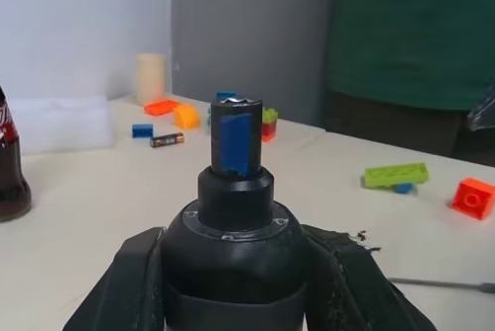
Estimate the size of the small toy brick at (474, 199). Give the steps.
Physical span ≈ 3.5 cm
Edge pixels: (469, 214), (481, 182)
Apparent span = sqrt((481 - 469)^2 + (214 - 182)^2) = 34 px
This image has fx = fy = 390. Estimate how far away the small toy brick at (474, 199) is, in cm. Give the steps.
Depth = focal length * physical span / apparent span = 390 * 3.5 / 34 = 40.1 cm
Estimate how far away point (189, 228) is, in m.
0.082
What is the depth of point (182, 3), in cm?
83.9
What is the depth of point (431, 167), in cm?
50.2
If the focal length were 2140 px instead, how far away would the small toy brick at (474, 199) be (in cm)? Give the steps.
Depth = focal length * physical span / apparent span = 2140 * 3.5 / 34 = 220.3 cm
